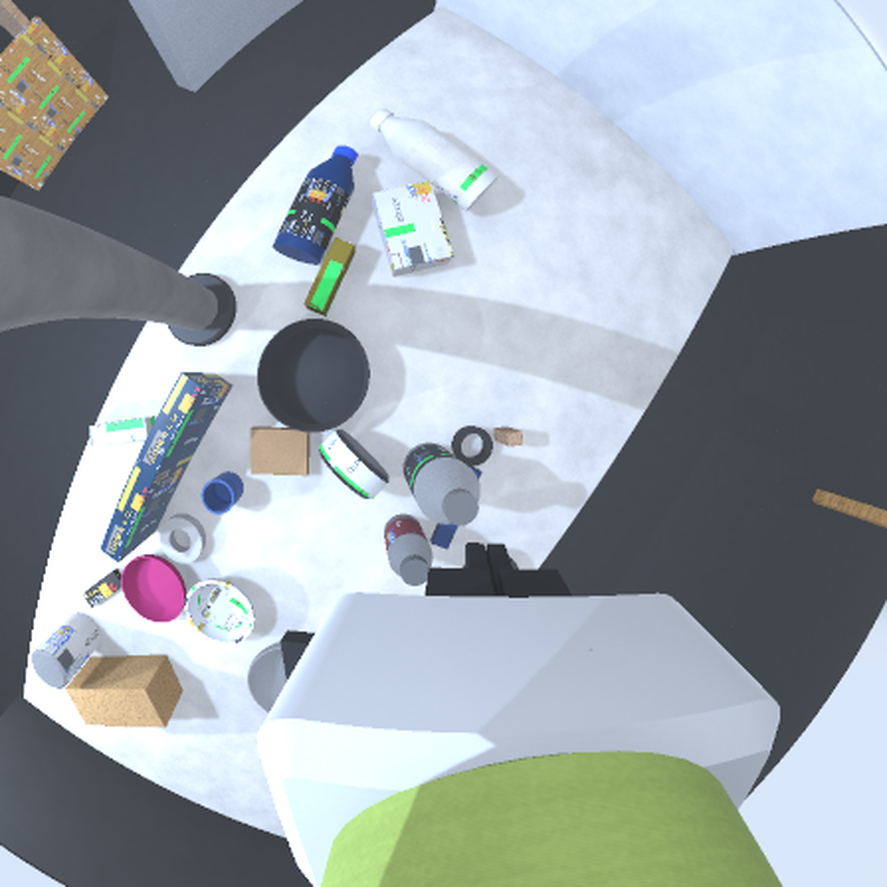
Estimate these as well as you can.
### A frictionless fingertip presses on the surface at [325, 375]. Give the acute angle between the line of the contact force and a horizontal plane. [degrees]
90°

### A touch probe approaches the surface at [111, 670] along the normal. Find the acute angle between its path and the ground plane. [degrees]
0°

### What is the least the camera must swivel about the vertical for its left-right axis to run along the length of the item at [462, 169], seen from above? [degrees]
39°

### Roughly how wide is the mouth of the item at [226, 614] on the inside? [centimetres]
8.8 cm

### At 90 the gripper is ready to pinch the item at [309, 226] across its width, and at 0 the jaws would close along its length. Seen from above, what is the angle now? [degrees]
70°

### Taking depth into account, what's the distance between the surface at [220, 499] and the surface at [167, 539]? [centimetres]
9.5 cm

